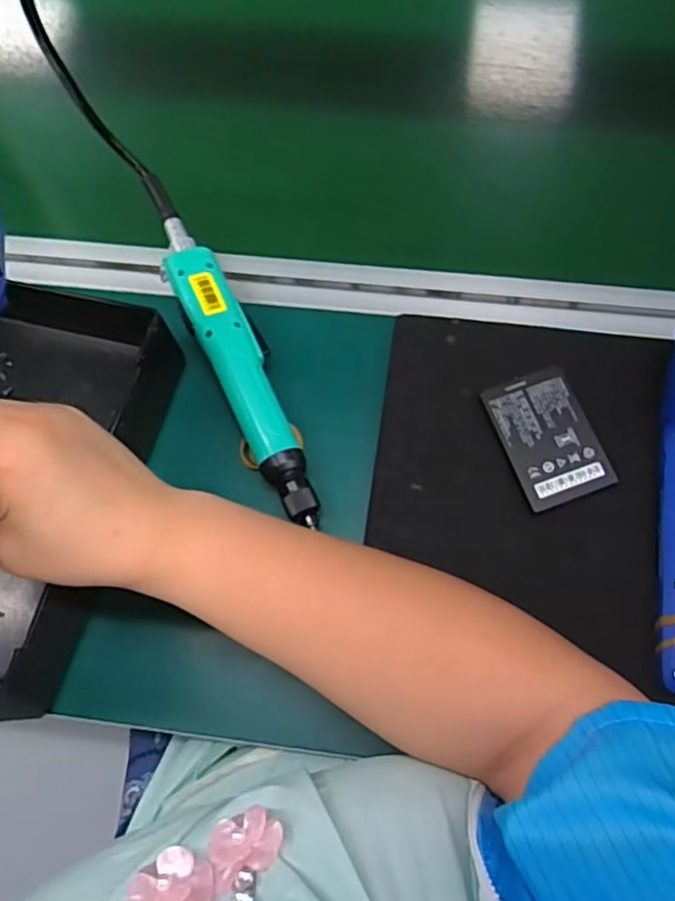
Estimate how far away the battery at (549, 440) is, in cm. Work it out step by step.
Opposite edges: (521, 377), (577, 498)
True size: about 8.5 cm
Apparent size = sqrt((577 - 521)^2 + (498 - 377)^2) = 133 px
Focal length: about 630 px
Distance from the camera = focal length * true size / apparent size = 630 * 8.5 / 133 = 40.3 cm
